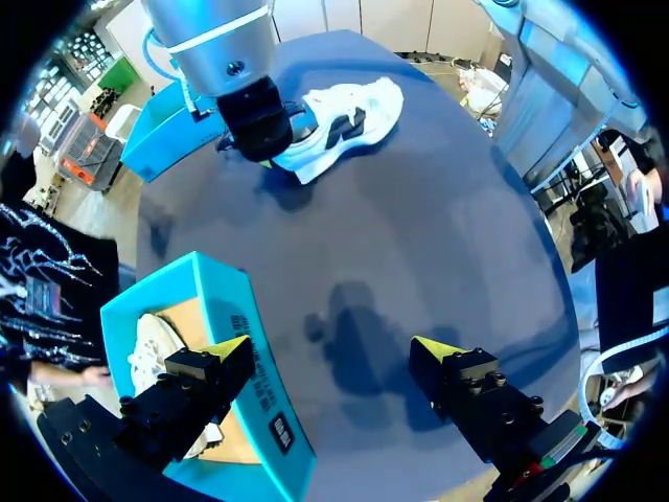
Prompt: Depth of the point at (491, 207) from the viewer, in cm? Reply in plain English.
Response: The point at (491, 207) sits 35.3 centimeters from the camera.

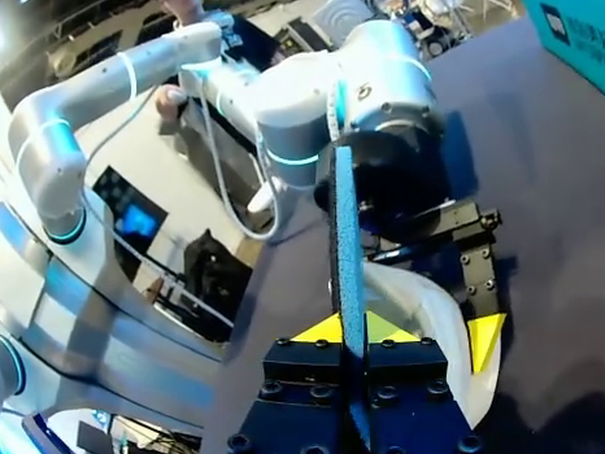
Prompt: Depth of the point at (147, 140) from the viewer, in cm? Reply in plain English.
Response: The point at (147, 140) sits 271.8 centimeters from the camera.

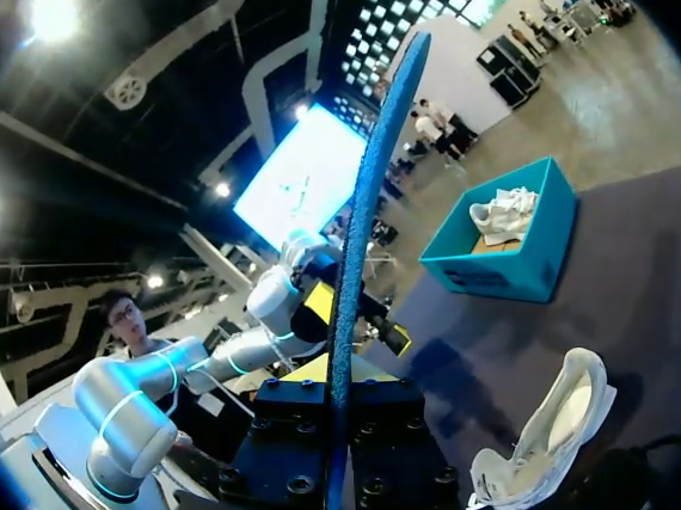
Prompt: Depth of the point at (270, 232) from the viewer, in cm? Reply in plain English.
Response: The point at (270, 232) sits 182.6 centimeters from the camera.

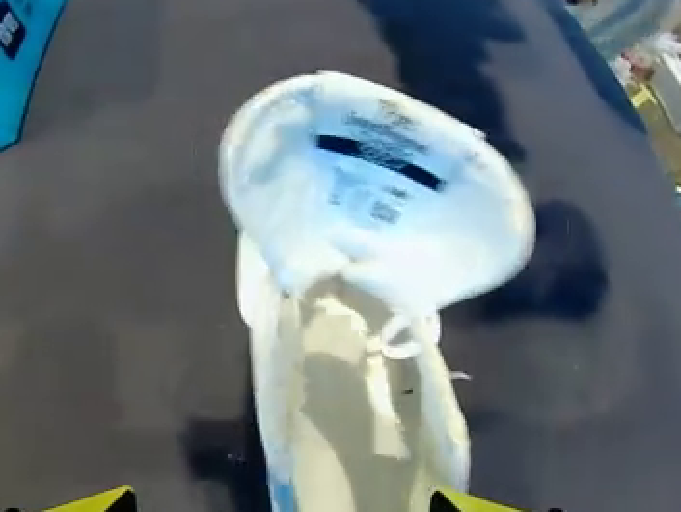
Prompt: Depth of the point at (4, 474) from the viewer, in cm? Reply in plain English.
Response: The point at (4, 474) sits 18.2 centimeters from the camera.

